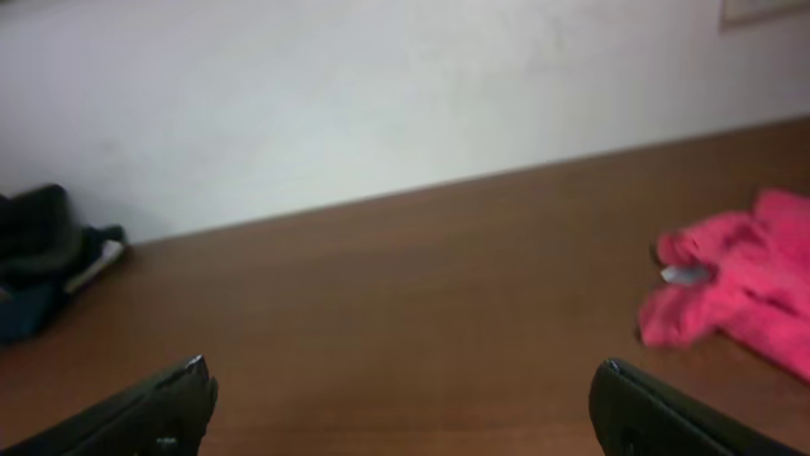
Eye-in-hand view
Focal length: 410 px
what's the side-to-side gap from the fingers to the red cloth located at column 749, row 303
[cm] Roughly is fine. Answer: 23 centimeters right
Robot self-check: advance 30 centimeters in gripper direction; still short of the red cloth located at column 749, row 303? Answer: nope
